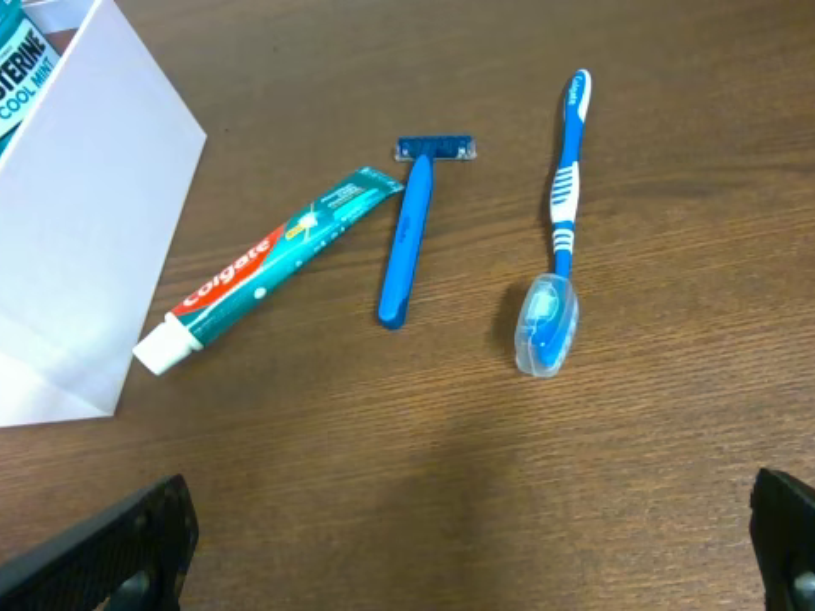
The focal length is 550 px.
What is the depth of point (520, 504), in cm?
19.1
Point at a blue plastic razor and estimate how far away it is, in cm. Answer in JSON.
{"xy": [420, 150], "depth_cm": 29.5}
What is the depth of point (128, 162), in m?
0.270
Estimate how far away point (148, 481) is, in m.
0.222
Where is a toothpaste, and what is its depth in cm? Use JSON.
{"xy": [213, 308], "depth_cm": 24.3}
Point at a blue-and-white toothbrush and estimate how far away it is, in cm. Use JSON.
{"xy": [544, 325], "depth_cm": 20.7}
